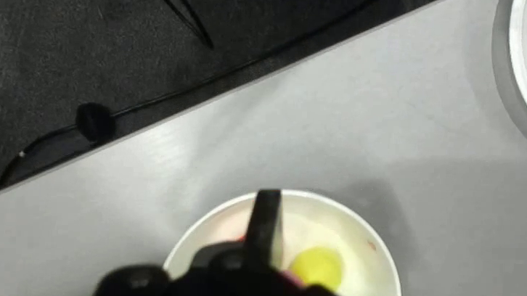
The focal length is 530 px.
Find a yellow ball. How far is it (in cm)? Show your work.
Location: (316, 265)
Edge pixels: (292, 261), (341, 272)
Size in the image = √((341 - 292)² + (272 - 261)²) = 50 px
True size ≈ 4.1 cm
Distance from the camera = focal length × true size / size in the image = 530 × 4.1 / 50 = 43.5 cm
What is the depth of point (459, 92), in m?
0.444
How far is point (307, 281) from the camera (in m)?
0.432
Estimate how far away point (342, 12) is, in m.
1.203
